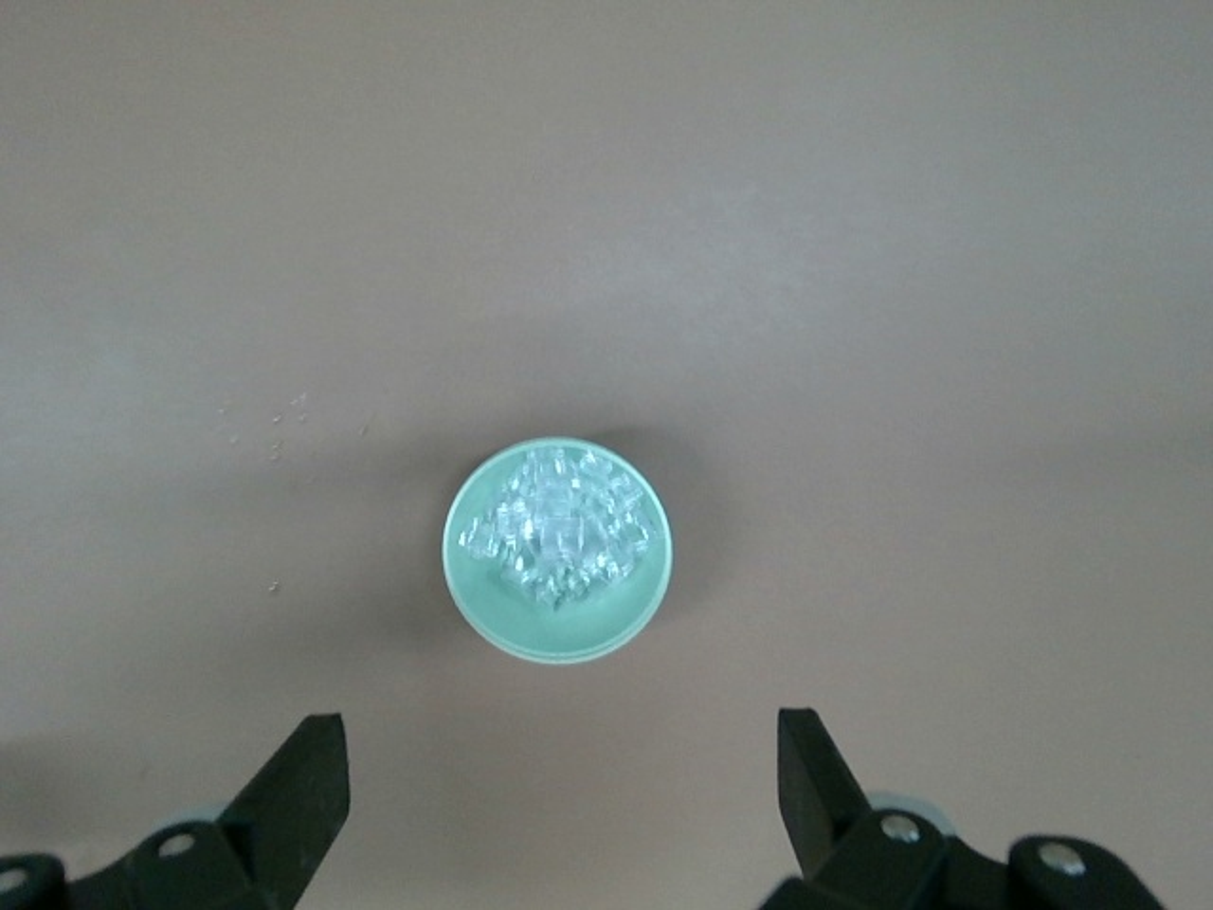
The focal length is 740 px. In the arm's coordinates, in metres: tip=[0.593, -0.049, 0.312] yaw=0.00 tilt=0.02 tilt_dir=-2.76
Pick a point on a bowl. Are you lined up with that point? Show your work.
Bowl: pixel (497, 611)
Spot straight below the gripper: (598, 497)
Gap right in the picture ≈ -0.063 m
Gap up in the picture ≈ -0.069 m
Picture right, in the arm's axes = (cos(yaw), sin(yaw)) = (cos(0.00), sin(0.00)) = (1.000, 0.000)
Picture up, in the arm's axes = (-sin(yaw), cos(yaw)) = (0.000, 1.000)
Move = gap right × picture right + gap up × picture up = -0.063 × (1.000, 0.000) + (-0.069) × (0.000, 1.000) = (-0.063, -0.069) m
Target = tip + move = (0.593, -0.049) + (-0.063, -0.069) = (0.530, -0.118) m
Length of the move = √((-0.063)² + (-0.069)²) = 0.093 m
Lined up (within 0.02 m)? 0.093 ≥ 0.02, so no
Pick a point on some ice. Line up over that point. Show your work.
Ice: pixel (561, 527)
Spot straight below the gripper: (598, 497)
Gap right in the picture ≈ -0.023 m
Gap up in the picture ≈ -0.019 m
Picture right, in the arm's axes = (cos(yaw), sin(yaw)) = (cos(0.00), sin(0.00)) = (1.000, 0.000)
Picture up, in the arm's axes = (-sin(yaw), cos(yaw)) = (0.000, 1.000)
Move = gap right × picture right + gap up × picture up = -0.023 × (1.000, 0.000) + (-0.019) × (0.000, 1.000) = (-0.023, -0.019) m
Target = tip + move = (0.593, -0.049) + (-0.023, -0.019) = (0.570, -0.068) m
Length of the move = √((-0.023)² + (-0.019)²) = 0.030 m
Already lined up (within 0.02 m)? 0.030 ≥ 0.02, so no
